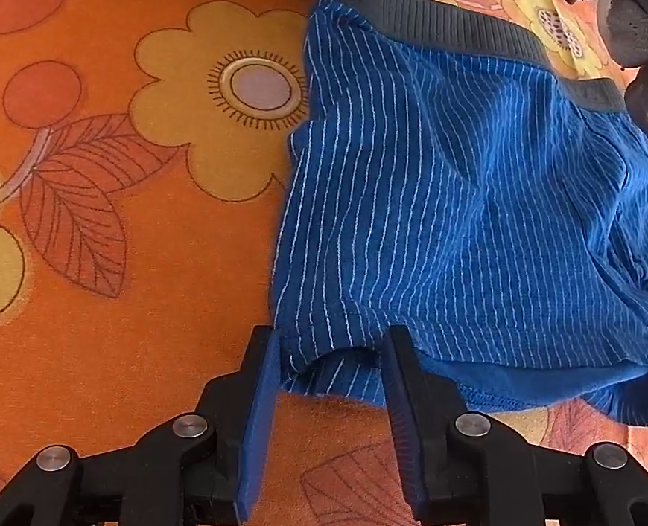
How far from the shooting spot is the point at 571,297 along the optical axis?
0.594ft

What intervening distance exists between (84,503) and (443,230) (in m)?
0.135

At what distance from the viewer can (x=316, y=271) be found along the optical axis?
138mm

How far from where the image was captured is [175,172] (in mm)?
147

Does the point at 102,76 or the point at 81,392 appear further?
the point at 102,76

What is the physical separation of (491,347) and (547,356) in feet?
0.097

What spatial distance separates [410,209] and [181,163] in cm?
7.9

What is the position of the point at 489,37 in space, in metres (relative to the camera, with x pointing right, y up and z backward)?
(0.092, 0.123, -0.220)

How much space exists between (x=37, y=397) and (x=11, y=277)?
3.7 centimetres

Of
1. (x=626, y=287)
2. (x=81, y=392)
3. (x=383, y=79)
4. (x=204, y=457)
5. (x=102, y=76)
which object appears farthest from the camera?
(x=626, y=287)

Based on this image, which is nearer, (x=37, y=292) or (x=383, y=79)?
(x=37, y=292)

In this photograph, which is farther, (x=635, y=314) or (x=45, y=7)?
(x=635, y=314)

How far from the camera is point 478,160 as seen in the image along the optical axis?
183 mm

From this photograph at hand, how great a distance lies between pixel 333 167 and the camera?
0.501 ft

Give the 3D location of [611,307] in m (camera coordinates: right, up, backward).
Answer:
(0.134, -0.024, -0.185)

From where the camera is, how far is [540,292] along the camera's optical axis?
0.583 ft

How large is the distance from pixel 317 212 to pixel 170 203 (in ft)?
0.158

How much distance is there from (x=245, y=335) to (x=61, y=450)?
0.235 ft

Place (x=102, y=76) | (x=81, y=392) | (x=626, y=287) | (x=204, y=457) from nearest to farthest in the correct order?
(x=204, y=457)
(x=81, y=392)
(x=102, y=76)
(x=626, y=287)

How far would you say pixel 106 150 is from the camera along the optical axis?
5.52 inches

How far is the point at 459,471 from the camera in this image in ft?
0.239

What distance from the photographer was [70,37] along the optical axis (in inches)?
5.88

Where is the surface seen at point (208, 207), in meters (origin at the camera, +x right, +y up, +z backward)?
(-0.038, 0.018, -0.146)
